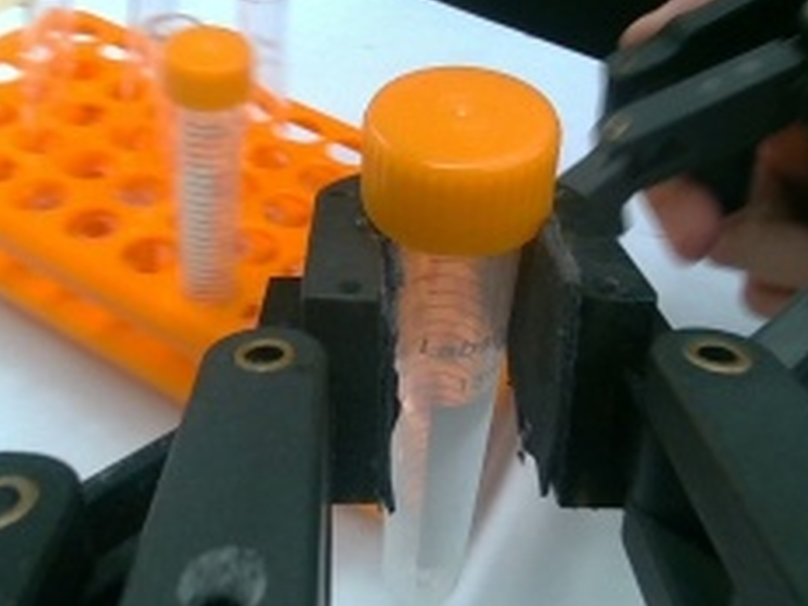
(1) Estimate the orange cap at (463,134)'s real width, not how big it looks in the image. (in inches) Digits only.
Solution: 0.8
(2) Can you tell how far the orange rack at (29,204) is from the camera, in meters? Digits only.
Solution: 0.250
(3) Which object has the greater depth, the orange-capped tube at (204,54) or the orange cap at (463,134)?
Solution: orange-capped tube
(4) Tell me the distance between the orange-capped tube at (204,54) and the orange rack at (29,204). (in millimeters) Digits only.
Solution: 114
